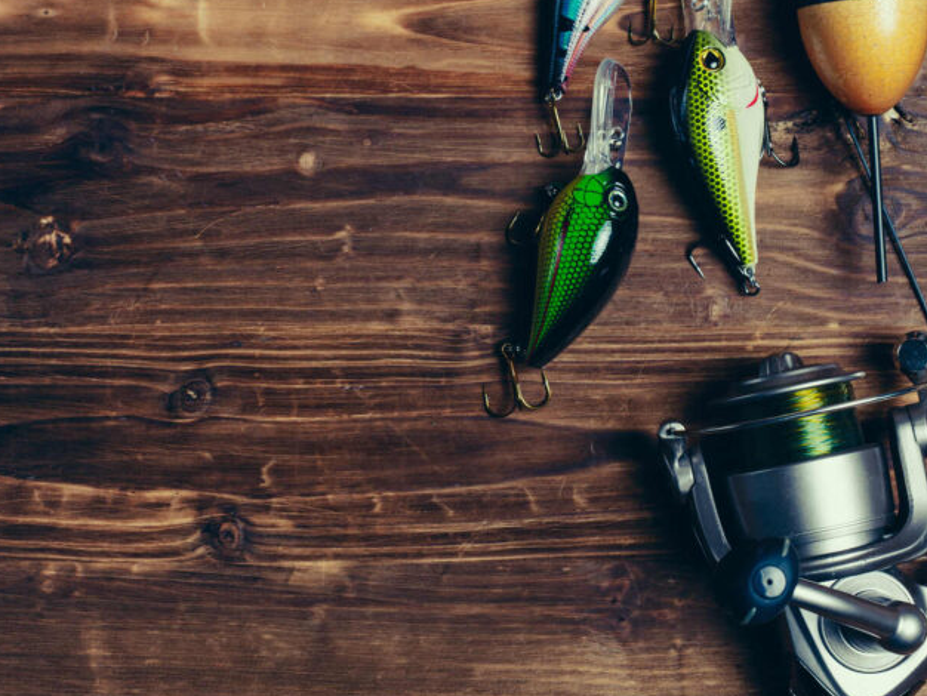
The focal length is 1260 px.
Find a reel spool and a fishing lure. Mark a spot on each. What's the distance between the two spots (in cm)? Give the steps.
Reel spool: at (803, 462), depth ≈ 34.0 cm
Fishing lure: at (720, 102), depth ≈ 35.7 cm
Offset across the image ≈ 10.1 cm
Depth offset = 35.7 - 34.0 = 1.7 cm
Total distance = sqrt(offset across the image^2 + depth offset^2) = sqrt(10.1^2 + 1.7^2) = 10.2 cm
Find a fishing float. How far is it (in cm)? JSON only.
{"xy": [864, 6], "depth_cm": 35.1}
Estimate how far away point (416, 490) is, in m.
0.371
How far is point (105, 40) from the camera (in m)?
0.382
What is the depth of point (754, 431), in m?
0.345
